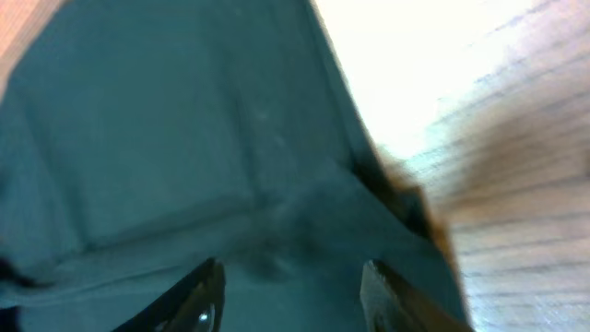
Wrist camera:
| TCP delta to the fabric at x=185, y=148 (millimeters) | left by 59, up by 12 and forward by 80 |
